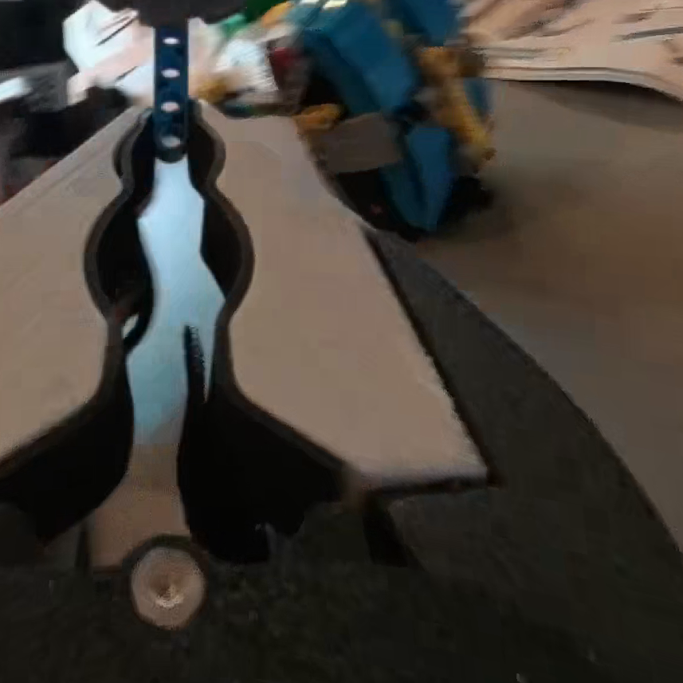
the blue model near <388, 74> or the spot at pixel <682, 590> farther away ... blue model near <388, 74>
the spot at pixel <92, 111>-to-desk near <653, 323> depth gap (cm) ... 5.4
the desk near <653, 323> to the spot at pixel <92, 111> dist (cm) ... 18.5
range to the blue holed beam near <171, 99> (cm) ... 12.2
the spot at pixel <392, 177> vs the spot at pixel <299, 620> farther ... spot at pixel <392, 177>
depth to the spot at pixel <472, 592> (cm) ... 6.6
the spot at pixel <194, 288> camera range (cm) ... 35.8
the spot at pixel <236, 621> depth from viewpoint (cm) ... 5.6
